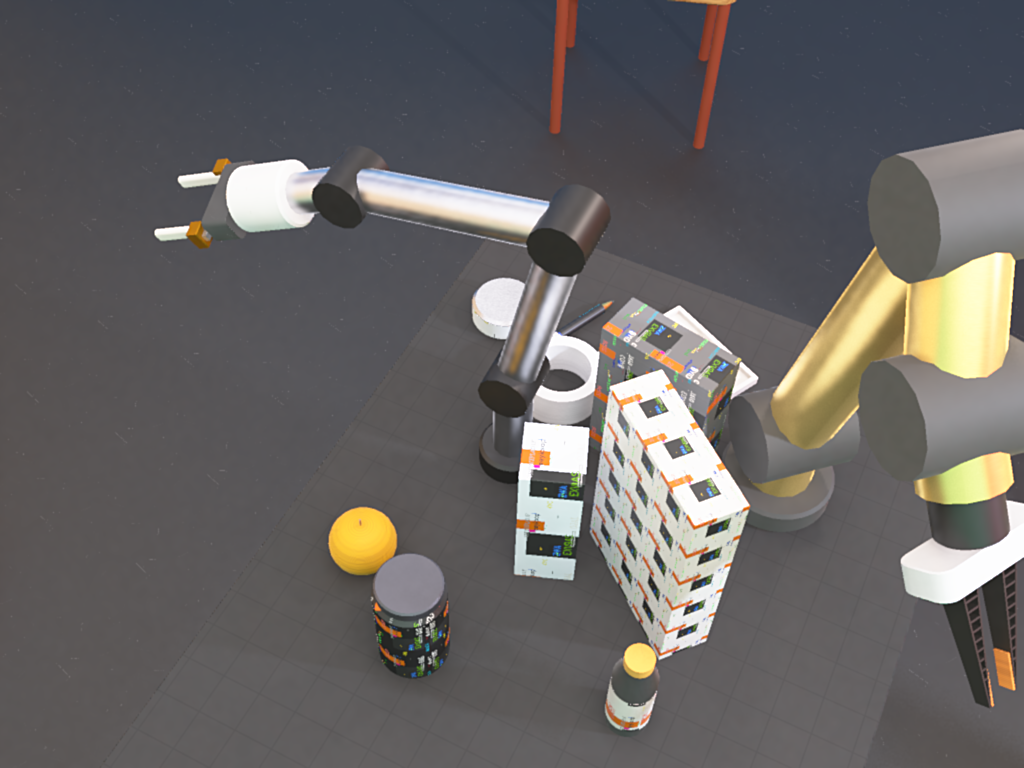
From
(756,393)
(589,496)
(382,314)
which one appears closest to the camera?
(756,393)

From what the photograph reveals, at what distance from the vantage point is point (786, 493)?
138.0 cm

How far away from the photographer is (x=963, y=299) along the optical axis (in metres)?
0.923

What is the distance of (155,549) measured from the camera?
234.4cm

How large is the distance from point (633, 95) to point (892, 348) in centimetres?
230.5

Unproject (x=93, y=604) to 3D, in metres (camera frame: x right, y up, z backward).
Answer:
(-0.794, -0.419, -2.266)

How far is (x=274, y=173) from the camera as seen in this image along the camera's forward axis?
4.148ft

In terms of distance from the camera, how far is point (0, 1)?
3462 mm

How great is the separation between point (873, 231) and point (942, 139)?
241.1 centimetres

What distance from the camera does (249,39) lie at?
337.6cm

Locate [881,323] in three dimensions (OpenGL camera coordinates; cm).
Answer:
(32.5, 5.3, -104.9)

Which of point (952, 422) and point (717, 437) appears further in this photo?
point (717, 437)

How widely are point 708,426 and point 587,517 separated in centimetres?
19.2

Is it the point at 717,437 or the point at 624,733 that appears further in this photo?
the point at 717,437

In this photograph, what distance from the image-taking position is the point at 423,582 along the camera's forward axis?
3.884 ft

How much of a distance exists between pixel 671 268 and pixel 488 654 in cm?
171.0

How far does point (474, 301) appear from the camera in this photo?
1567 millimetres
